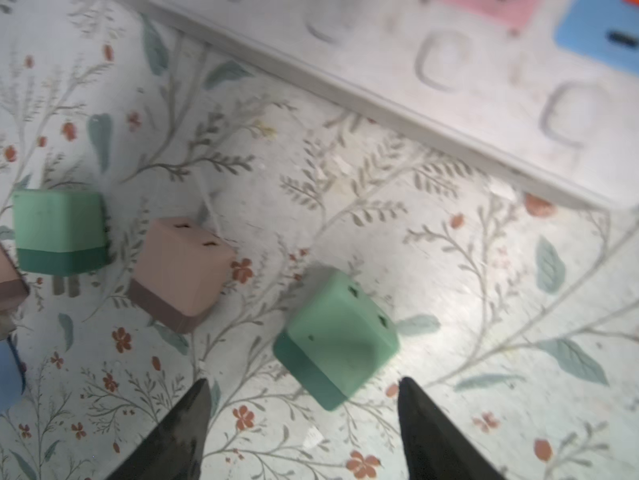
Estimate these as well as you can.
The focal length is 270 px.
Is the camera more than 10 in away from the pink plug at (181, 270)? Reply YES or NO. NO
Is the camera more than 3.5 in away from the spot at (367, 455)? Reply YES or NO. YES
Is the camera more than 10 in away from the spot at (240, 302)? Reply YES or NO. NO
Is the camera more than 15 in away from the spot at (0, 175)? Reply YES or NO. NO
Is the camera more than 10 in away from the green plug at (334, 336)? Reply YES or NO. NO
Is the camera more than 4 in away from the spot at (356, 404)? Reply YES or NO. YES
